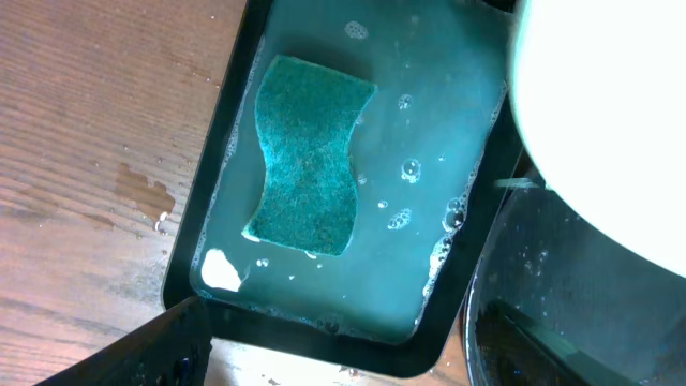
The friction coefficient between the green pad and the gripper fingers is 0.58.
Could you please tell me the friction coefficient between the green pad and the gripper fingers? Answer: The friction coefficient is 0.58.
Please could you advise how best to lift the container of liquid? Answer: Keep it level and move slowly.
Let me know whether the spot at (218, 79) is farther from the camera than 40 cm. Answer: No.
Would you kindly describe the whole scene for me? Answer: A dark rectangular tray holding bubbly liquid and a green pad rests on a wet, brown wooden surface. On the right, a smooth white object partly covers the view above a dark, rounded container with droplets on it. Dark, blurry gripper fingers show at the bottom edge.
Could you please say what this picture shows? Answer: A green, curved-sided sponge or scouring pad sits in a dark tray of soapy-looking water on a wooden surface, with a white object and another dark container at the right.
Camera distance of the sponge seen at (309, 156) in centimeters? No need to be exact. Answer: About 21 cm.
